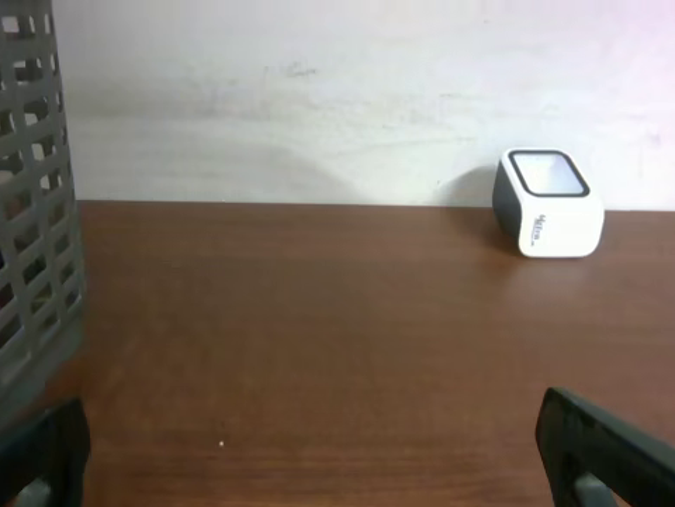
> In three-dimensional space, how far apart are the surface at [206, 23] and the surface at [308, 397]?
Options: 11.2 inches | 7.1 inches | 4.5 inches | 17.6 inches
17.6 inches
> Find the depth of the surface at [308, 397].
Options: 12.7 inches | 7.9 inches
12.7 inches
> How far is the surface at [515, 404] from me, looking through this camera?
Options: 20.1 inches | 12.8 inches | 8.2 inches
12.8 inches
